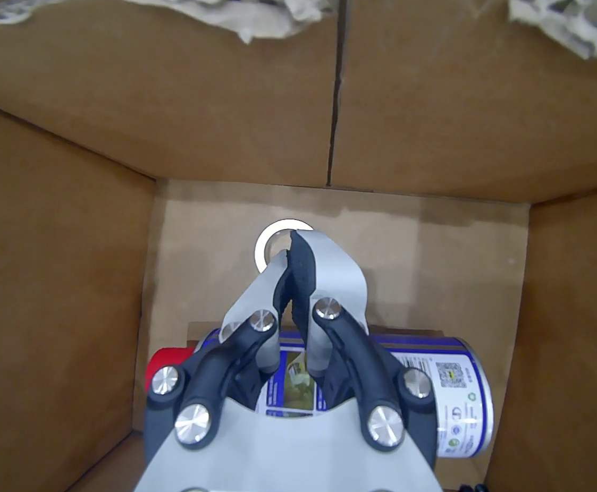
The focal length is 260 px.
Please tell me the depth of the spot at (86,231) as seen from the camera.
The spot at (86,231) sits about 5.9 in away.

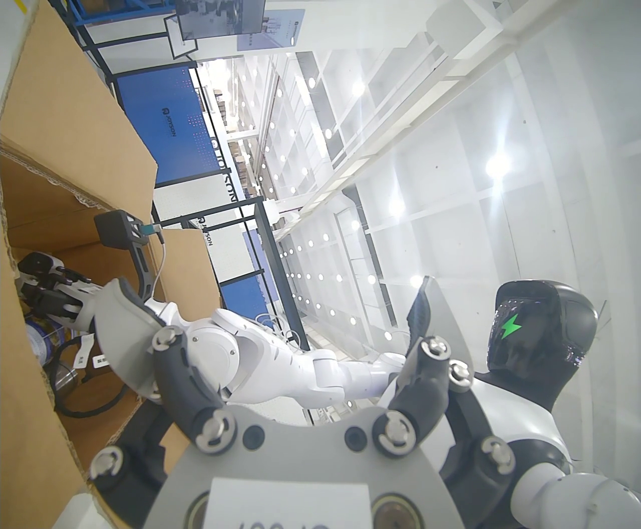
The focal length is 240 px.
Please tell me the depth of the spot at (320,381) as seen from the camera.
The spot at (320,381) sits about 15.9 in away.

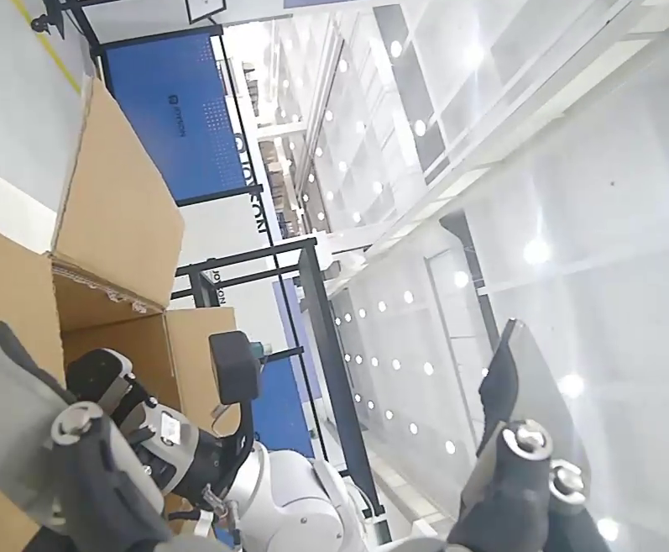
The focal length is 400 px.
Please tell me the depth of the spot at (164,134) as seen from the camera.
The spot at (164,134) sits about 115.8 in away.

